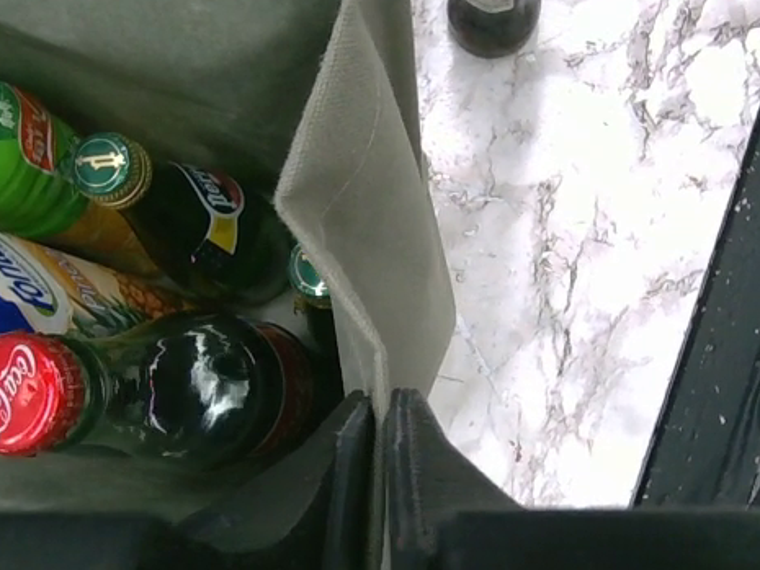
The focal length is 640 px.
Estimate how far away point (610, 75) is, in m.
0.424
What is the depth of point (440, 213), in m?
0.423
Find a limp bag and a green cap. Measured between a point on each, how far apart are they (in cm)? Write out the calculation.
Limp bag: pixel (245, 46), depth ≈ 22.9 cm
Green cap: pixel (110, 164), depth ≈ 24.3 cm
Gap across the image ≈ 6.8 cm
Depth gap = 24.3 − 22.9 = 1.4 cm
Total distance = √(gap across the image² + depth gap²) = √(6.8² + 1.4²) = 6.9 cm
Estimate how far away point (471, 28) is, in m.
0.405
